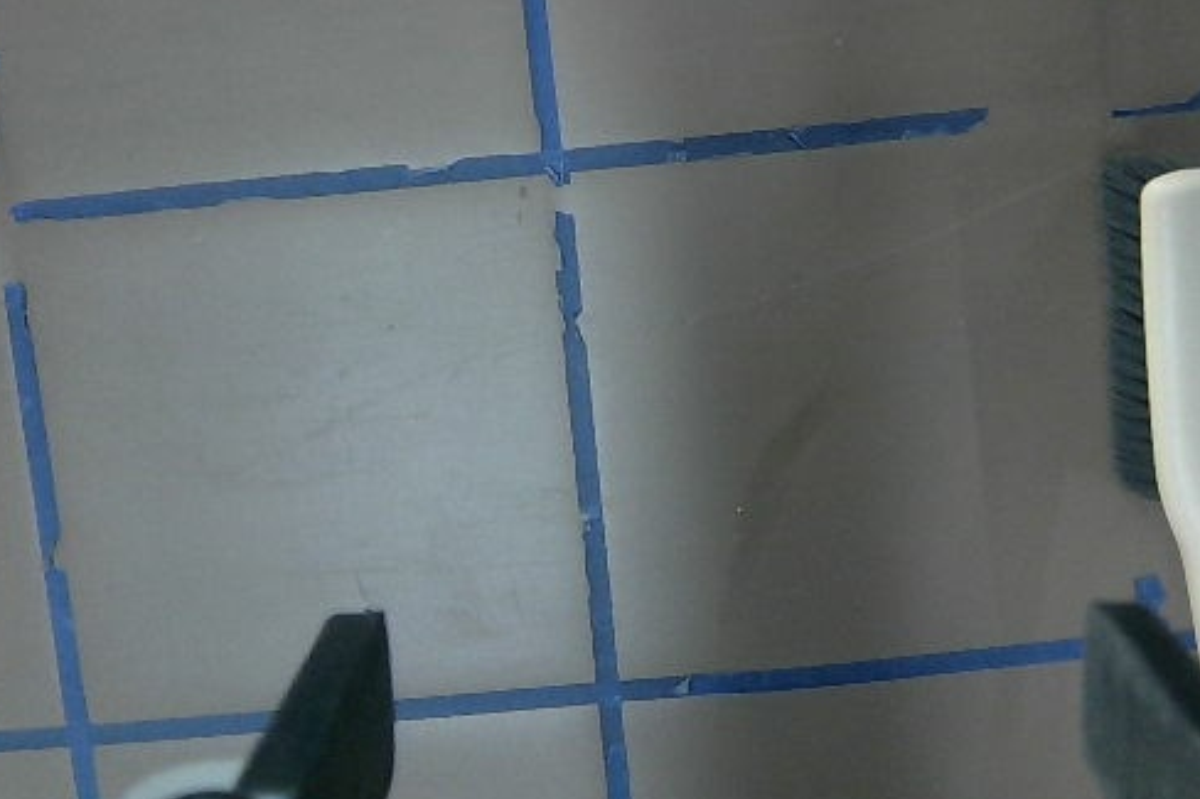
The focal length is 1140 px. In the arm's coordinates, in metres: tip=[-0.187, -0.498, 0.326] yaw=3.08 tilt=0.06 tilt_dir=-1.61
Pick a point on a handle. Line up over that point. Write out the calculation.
Handle: at (1193, 251)
Going straight down, the gripper lands at: (677, 322)
Error right in the image ≈ 0.198 m
Error up in the image ≈ 0.030 m
Image right, in the arm's axes = (cos(yaw), sin(yaw)) = (cos(3.08), sin(3.08)) = (-0.998, 0.062)
Image up, in the arm's axes = (-sin(yaw), cos(yaw)) = (-0.062, -0.998)
Move = error right × image right + error up × image up = 0.198 × (-0.998, 0.062) + 0.030 × (-0.062, -0.998) = (-0.199, -0.018) m
Target = tip + move = (-0.187, -0.498) + (-0.199, -0.018) = (-0.386, -0.516) m
Length of the move = √((-0.199)² + (-0.018)²) = 0.200 m
Lined up already (within 0.02 m)? 0.200 ≥ 0.02, so no
